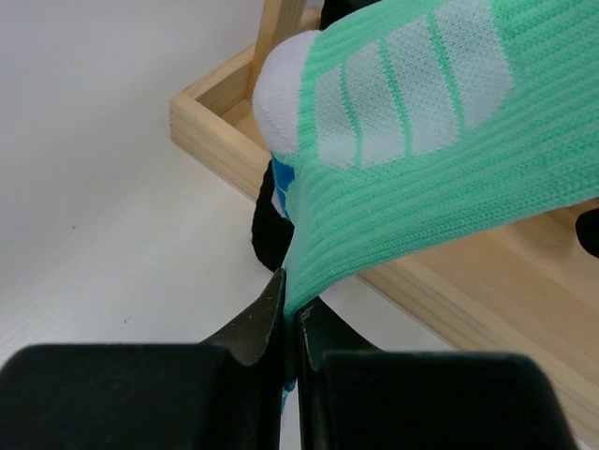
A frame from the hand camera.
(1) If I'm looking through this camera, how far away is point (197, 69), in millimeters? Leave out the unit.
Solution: 399
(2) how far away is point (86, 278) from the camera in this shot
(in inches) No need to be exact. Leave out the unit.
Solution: 10
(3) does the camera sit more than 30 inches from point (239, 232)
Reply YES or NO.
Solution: NO
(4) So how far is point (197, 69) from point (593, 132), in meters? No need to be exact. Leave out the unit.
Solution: 0.40
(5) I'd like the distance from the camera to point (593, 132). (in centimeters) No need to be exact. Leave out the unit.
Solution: 7
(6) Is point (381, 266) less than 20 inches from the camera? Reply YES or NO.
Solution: YES
